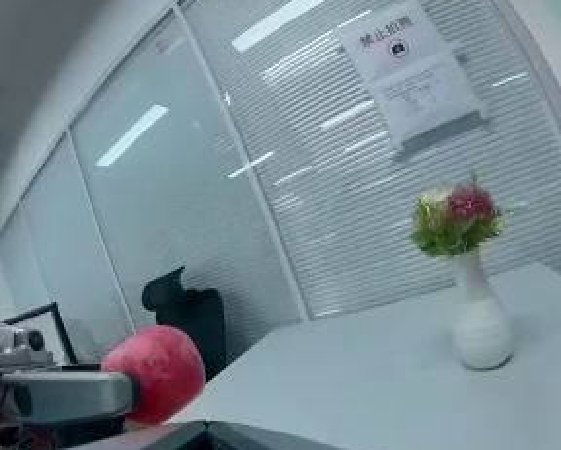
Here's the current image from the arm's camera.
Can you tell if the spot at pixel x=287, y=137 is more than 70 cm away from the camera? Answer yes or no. Yes
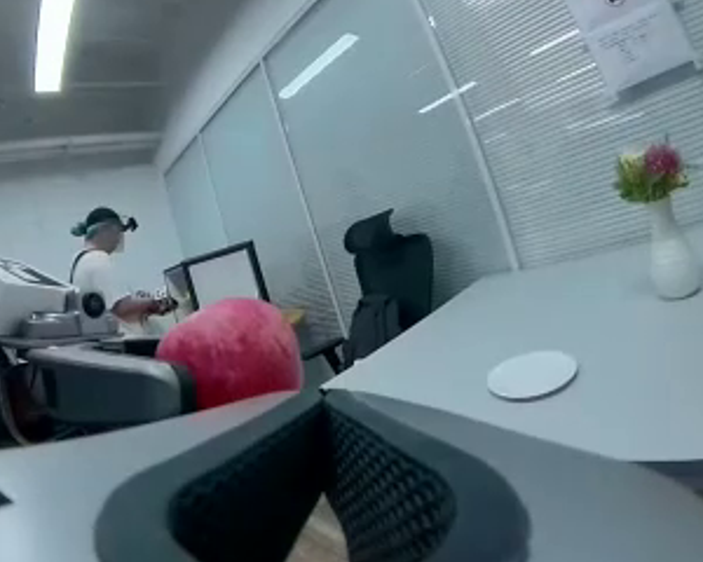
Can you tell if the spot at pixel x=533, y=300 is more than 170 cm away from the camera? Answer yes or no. No
